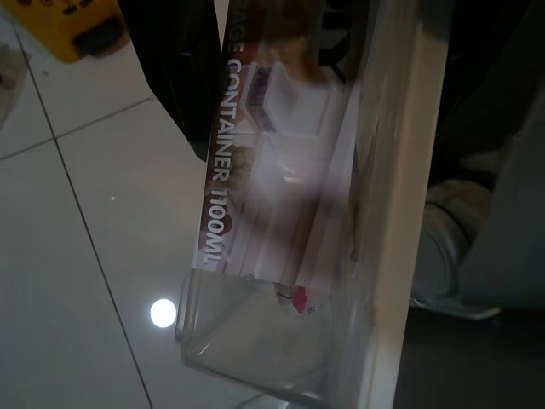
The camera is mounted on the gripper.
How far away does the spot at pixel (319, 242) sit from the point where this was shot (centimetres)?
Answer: About 9.0 centimetres from the camera.
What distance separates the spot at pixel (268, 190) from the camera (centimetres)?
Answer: The depth is 8.9 centimetres.
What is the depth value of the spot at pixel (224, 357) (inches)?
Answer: Depth: 4.4 inches.
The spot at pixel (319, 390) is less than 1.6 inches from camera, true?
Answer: no
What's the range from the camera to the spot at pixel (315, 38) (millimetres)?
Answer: 84 millimetres or so.
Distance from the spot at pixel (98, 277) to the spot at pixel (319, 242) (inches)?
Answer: It's about 27.2 inches.
